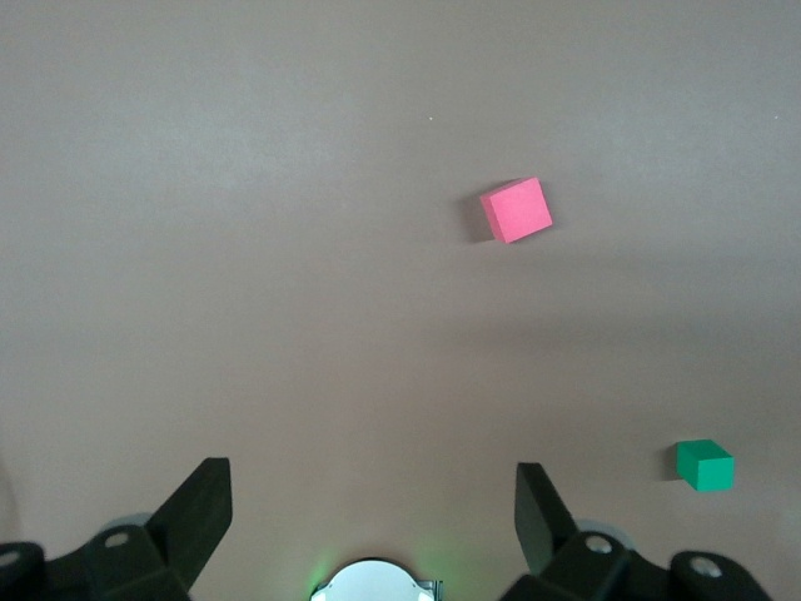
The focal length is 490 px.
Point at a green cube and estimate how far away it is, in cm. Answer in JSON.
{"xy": [705, 463], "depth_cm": 65.5}
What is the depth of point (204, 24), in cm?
56.4
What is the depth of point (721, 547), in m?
0.747
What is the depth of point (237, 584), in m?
0.741
